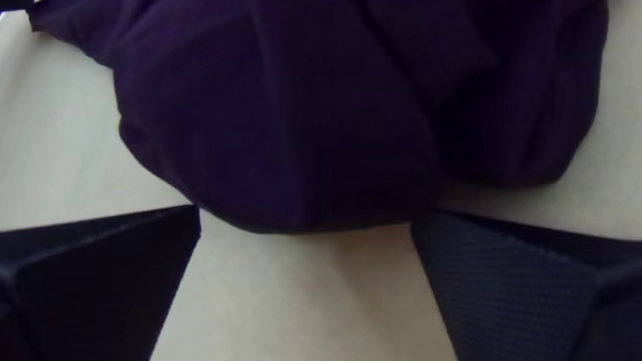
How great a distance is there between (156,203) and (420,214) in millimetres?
130

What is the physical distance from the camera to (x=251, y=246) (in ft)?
0.50

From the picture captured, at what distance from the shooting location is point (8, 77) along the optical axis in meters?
0.35

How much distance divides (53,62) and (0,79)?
17.5 cm

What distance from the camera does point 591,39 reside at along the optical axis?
111mm

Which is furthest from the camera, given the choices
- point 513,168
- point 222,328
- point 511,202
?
point 222,328

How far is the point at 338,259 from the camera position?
138 mm

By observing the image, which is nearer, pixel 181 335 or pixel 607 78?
pixel 607 78

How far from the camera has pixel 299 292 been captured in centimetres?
13.9

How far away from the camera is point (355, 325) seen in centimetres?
12.8

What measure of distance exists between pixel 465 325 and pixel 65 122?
11.33 inches

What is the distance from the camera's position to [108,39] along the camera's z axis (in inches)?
9.49

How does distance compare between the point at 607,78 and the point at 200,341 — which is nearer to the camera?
the point at 607,78

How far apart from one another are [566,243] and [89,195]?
233 mm

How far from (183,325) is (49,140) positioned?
0.20m

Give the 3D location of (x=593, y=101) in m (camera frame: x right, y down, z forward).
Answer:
(0.096, -0.023, 0.108)

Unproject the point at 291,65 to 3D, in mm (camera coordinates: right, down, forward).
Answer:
(-6, -25, 80)

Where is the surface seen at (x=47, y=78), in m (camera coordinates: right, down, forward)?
(-0.260, -0.085, 0.286)

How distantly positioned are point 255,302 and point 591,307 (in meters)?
0.12

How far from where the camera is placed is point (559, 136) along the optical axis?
101 millimetres

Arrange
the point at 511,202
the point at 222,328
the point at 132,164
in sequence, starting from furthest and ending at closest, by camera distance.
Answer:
the point at 132,164 > the point at 222,328 > the point at 511,202

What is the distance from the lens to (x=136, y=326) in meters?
0.07
